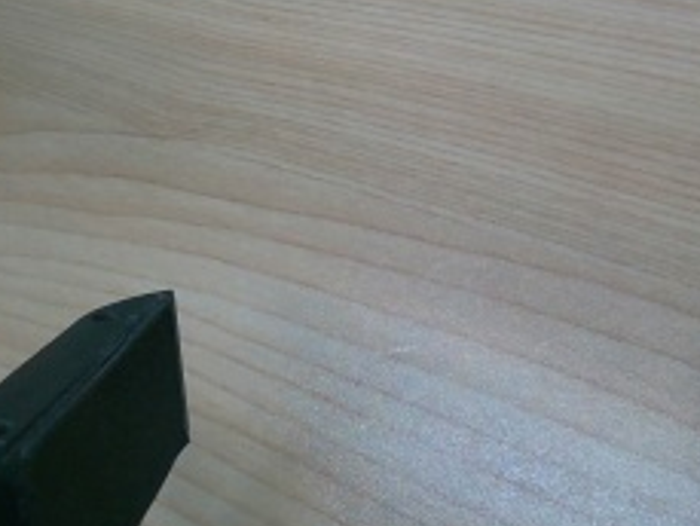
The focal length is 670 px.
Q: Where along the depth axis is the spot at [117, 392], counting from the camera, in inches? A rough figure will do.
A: approximately 3 inches
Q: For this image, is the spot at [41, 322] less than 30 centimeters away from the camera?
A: yep
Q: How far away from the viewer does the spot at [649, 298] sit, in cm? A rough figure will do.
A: approximately 11 centimeters
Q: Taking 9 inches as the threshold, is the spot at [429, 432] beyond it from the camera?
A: nope
